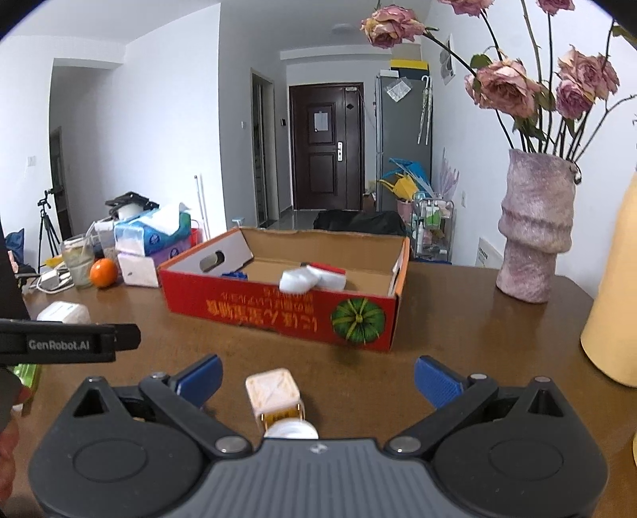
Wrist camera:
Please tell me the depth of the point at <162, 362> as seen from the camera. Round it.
roughly 31 centimeters
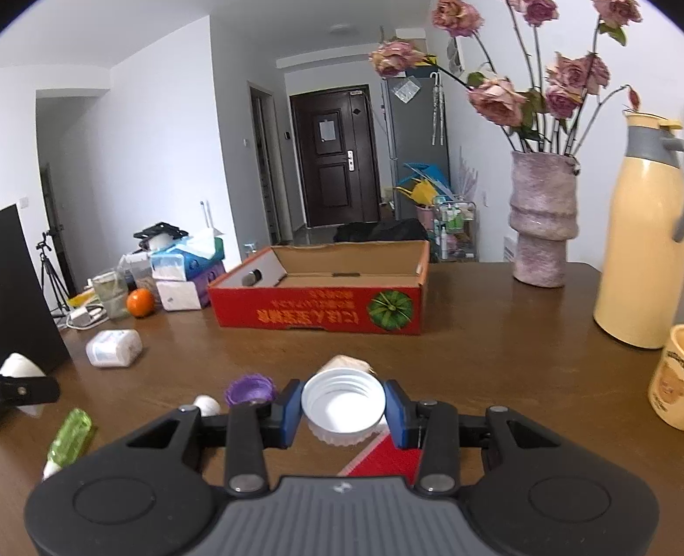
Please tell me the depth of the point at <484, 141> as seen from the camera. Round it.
roughly 163 centimeters
